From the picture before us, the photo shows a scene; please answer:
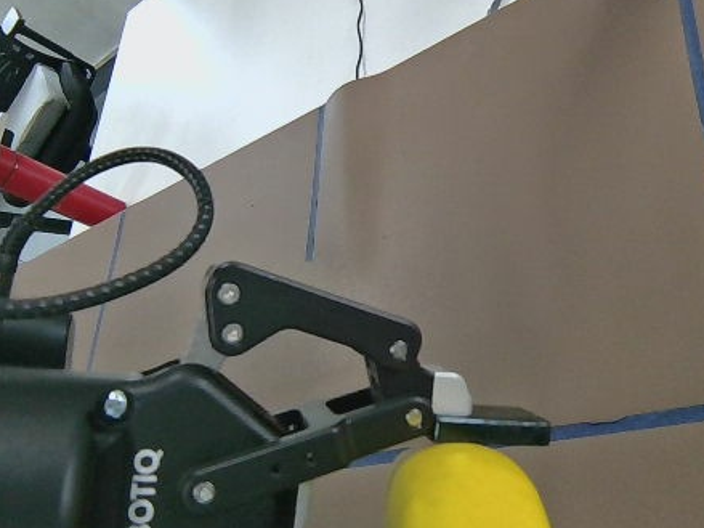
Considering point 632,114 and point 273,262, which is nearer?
point 632,114

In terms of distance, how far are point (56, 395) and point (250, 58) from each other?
107.8cm

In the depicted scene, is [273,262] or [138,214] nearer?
[273,262]

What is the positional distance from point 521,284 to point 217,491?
399 millimetres

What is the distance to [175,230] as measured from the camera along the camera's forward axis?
3.126 ft

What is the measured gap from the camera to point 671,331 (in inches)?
18.14

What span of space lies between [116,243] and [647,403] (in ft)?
2.615

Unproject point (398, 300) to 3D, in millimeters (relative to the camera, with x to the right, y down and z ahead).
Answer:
(40, 32, 639)

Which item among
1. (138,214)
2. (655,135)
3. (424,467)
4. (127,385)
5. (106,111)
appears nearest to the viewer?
(424,467)

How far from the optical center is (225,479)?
193mm

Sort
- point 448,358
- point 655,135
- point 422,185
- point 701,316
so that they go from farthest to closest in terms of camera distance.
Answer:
point 422,185, point 448,358, point 655,135, point 701,316

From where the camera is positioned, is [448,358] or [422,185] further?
[422,185]

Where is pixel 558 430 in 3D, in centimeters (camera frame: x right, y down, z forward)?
(13.9, 11.2, 49.1)

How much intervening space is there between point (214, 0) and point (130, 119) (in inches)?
10.80

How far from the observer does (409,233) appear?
659 millimetres

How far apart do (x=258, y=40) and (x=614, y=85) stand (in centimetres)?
77.2

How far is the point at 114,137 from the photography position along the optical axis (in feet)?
4.799

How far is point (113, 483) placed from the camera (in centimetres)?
19.0

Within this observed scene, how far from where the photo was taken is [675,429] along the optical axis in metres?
0.437

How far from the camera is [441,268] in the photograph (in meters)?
0.618

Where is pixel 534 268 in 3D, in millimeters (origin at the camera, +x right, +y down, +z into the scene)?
(138, 4, 551)

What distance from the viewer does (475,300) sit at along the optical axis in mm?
581

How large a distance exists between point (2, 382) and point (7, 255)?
6.4 centimetres
